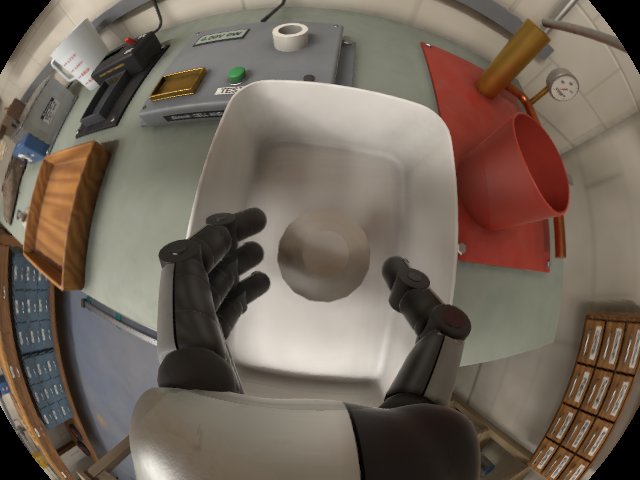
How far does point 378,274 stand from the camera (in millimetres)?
217

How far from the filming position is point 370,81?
257 mm

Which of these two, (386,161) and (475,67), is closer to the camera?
(386,161)

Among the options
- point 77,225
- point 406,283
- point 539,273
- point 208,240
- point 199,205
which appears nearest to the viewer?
point 208,240

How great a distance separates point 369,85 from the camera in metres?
0.256

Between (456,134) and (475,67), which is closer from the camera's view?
(456,134)

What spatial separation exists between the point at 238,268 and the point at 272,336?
0.402 ft

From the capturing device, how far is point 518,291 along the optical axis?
225 millimetres

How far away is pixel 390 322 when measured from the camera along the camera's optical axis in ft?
0.686

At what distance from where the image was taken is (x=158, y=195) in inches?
8.76

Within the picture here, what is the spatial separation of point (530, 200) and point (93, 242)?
0.559 metres

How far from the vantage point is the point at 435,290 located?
0.508 ft

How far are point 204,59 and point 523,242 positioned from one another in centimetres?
55.4

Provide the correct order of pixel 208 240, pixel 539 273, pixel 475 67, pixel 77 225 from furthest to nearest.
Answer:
1. pixel 475 67
2. pixel 539 273
3. pixel 77 225
4. pixel 208 240

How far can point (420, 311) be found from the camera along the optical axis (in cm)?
9.2

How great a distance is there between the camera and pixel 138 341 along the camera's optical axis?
3.200 feet

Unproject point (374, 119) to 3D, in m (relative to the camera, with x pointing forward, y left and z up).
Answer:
(0.187, -0.054, 0.119)

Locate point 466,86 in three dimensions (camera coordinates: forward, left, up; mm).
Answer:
(263, -269, 282)

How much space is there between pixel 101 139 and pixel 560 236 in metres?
0.812

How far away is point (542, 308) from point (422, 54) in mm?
521

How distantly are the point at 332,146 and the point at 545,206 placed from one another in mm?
235

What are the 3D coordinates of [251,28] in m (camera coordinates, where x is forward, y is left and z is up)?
(0.224, 0.113, 0.350)
